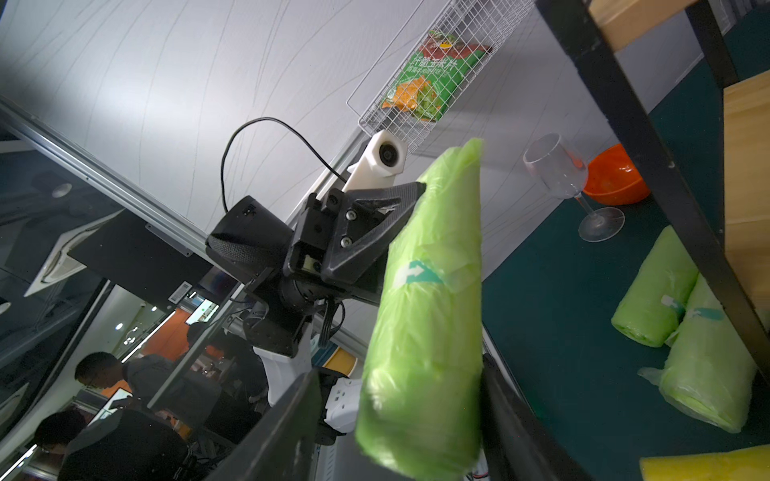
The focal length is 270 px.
How far is the lime green roll at (418, 433) from where the picture was taken? Round it. Answer: ~8 cm
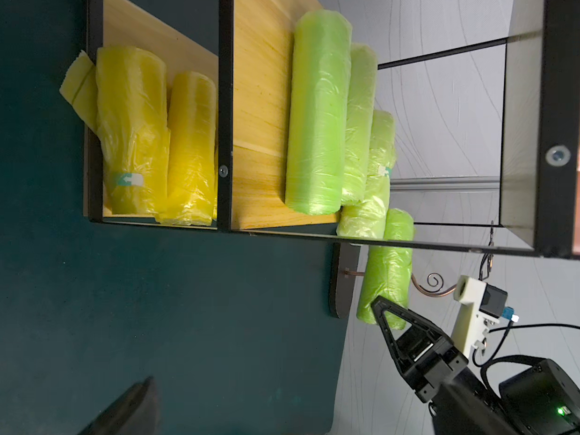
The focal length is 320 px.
How far is the lime green roll at (364, 61) from where the picture was taken? Round it. Answer: ~27 cm
